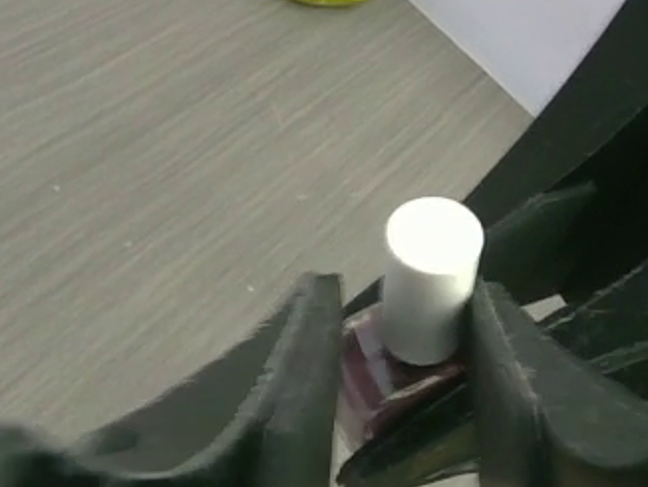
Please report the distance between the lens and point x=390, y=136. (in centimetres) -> 70.6 centimetres
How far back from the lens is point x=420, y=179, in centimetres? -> 69.3 centimetres
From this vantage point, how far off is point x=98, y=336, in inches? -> 20.9 inches
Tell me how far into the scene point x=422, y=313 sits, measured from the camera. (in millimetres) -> 133 millimetres
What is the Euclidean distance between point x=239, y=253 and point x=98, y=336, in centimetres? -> 11.8 centimetres
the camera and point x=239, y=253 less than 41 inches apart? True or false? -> True
